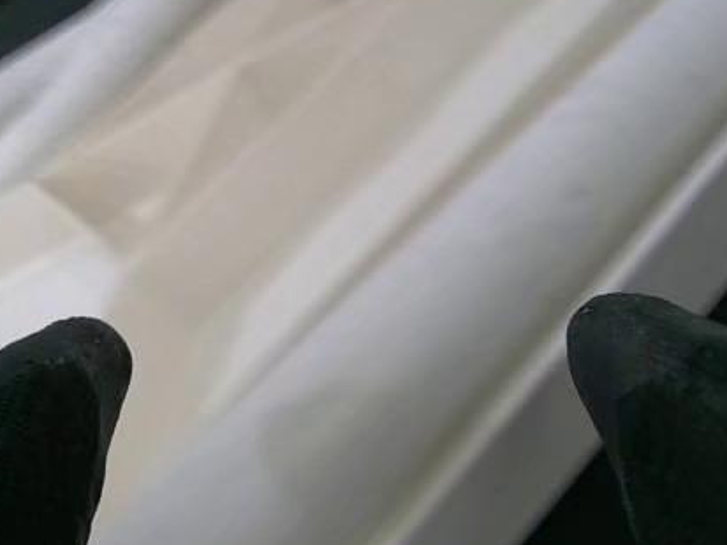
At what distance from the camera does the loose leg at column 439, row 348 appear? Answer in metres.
0.119 meters.
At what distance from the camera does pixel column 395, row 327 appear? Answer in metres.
0.121 meters.
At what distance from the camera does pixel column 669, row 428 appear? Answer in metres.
0.080 meters.
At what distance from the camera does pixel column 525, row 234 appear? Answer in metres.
0.128 meters.
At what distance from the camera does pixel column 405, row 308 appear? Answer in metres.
0.123 meters.
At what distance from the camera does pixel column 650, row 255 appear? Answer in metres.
0.134 meters.
